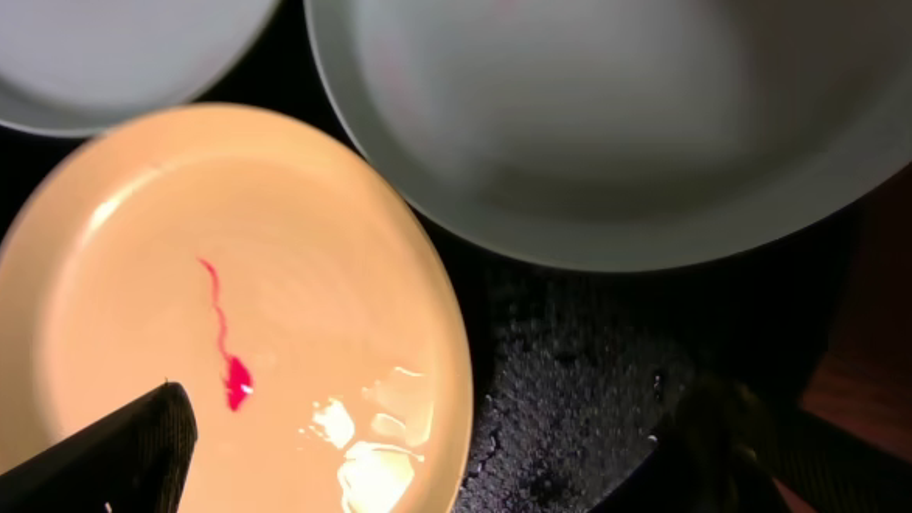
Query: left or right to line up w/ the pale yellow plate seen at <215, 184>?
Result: Left.
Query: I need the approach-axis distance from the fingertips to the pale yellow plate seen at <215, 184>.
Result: 0.103 m.
